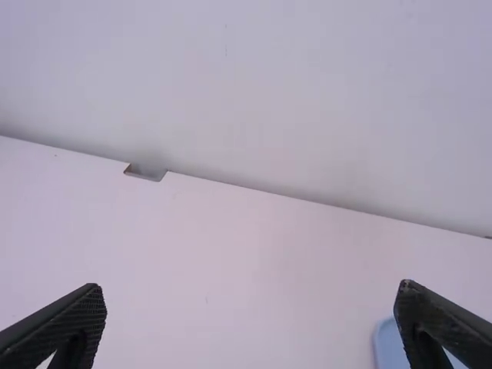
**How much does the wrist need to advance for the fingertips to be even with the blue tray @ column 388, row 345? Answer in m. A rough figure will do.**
About 0.14 m.

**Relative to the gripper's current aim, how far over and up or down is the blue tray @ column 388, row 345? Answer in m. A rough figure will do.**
0.15 m to the right / 0.21 m down.

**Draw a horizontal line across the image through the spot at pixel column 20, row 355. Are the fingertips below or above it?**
Above.

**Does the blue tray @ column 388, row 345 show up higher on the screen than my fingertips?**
No.

